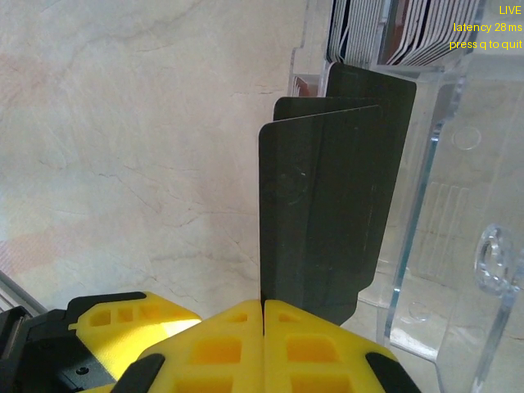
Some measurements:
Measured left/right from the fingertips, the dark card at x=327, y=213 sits 0.021 meters to the right.
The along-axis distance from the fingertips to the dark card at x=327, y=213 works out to 0.025 meters.
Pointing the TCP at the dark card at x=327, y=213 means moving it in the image up.
